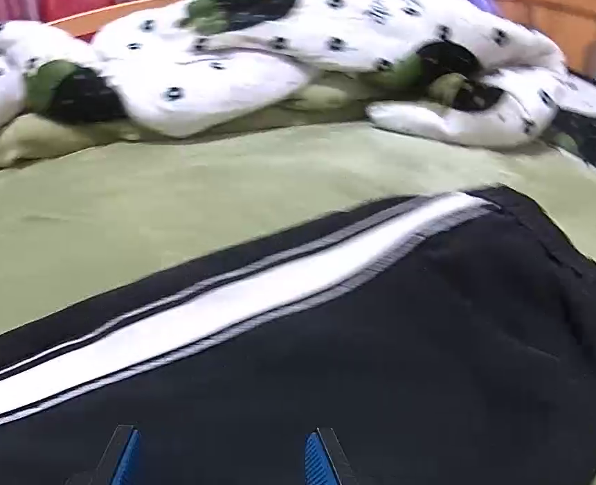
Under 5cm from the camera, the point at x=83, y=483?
No.
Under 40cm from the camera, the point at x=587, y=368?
Yes.
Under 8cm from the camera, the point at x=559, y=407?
No.
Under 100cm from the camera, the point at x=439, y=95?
Yes.
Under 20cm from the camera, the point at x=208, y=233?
No.
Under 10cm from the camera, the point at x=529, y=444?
No.
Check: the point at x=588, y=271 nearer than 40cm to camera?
Yes.
